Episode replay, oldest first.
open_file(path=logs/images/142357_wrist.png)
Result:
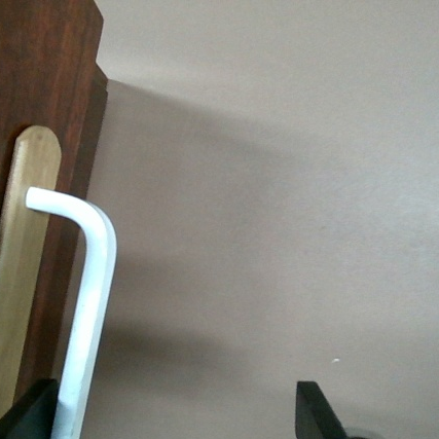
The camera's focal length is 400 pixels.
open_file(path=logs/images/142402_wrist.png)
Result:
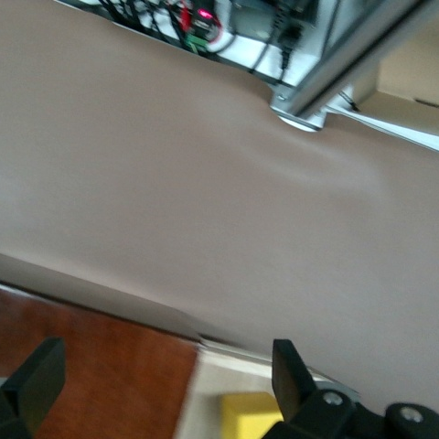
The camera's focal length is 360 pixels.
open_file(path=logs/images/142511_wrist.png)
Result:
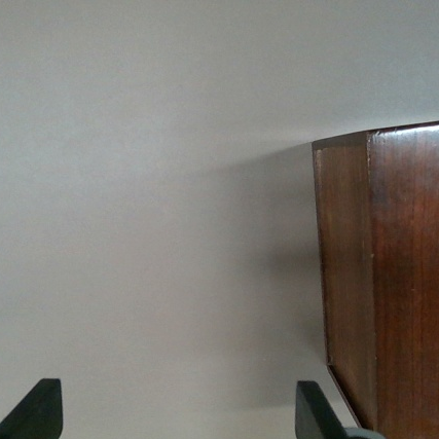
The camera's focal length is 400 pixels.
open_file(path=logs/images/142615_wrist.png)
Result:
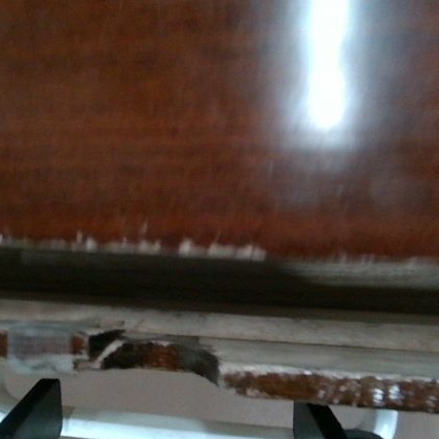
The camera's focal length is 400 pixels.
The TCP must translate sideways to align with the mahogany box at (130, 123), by 8mm left.
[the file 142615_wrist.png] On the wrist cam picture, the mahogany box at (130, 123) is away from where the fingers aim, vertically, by 99mm up.
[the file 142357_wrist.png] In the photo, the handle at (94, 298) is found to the left of the gripper.
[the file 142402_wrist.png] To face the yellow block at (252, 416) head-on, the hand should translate 80mm right and 175mm down.
